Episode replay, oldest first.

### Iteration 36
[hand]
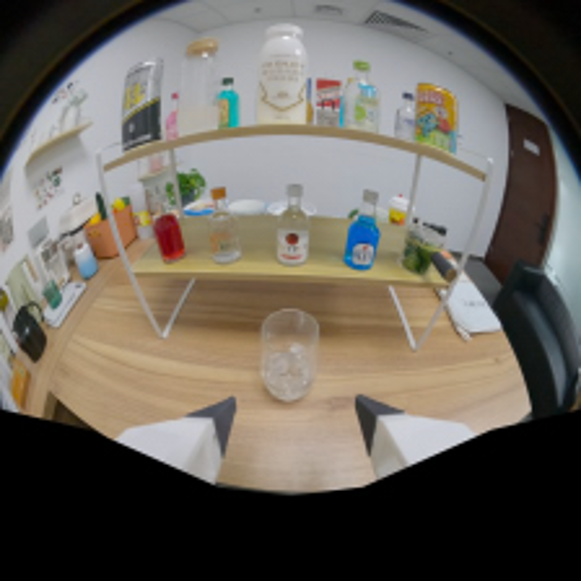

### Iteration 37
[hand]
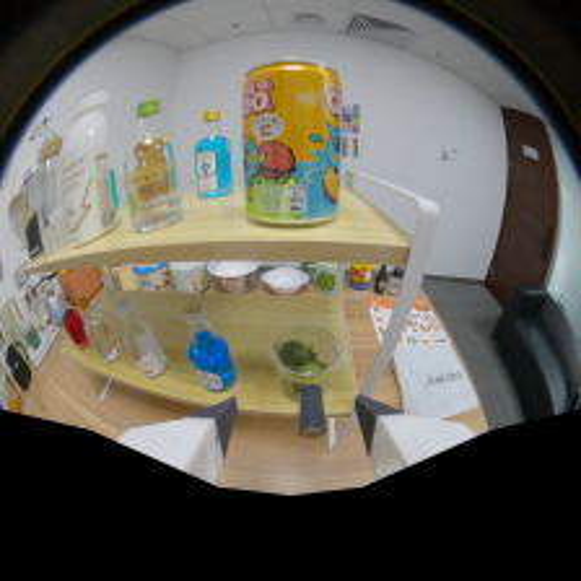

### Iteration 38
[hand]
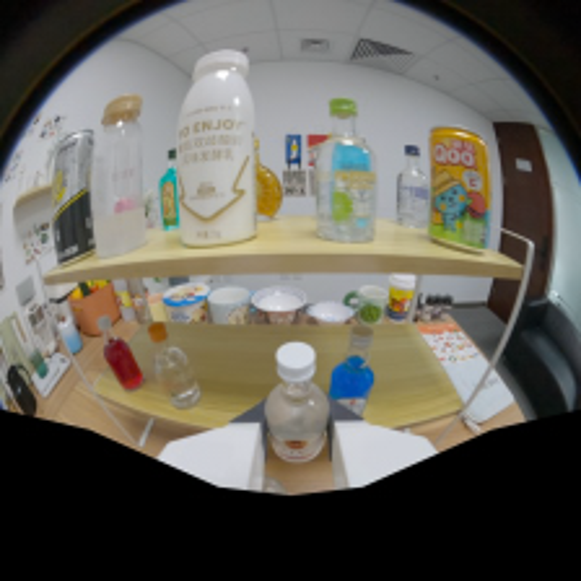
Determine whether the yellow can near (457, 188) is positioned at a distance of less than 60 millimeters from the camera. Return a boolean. false
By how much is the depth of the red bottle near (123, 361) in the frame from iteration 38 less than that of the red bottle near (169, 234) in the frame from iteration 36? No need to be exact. 70 millimeters
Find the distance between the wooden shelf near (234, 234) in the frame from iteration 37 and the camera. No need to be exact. 109 millimeters
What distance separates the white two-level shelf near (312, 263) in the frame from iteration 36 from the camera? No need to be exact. 292 millimeters
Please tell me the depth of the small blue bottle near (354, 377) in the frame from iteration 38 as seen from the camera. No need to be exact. 175 millimeters
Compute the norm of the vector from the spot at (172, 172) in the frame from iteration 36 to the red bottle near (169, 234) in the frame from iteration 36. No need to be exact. 197 millimeters
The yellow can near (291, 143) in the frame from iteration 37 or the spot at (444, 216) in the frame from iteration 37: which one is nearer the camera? the yellow can near (291, 143) in the frame from iteration 37
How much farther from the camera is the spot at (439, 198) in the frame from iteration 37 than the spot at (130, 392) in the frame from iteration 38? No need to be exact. 1448 millimeters
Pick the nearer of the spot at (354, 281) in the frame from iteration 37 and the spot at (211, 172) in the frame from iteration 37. the spot at (211, 172) in the frame from iteration 37
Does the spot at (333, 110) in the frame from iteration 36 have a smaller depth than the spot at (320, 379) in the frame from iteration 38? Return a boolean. false
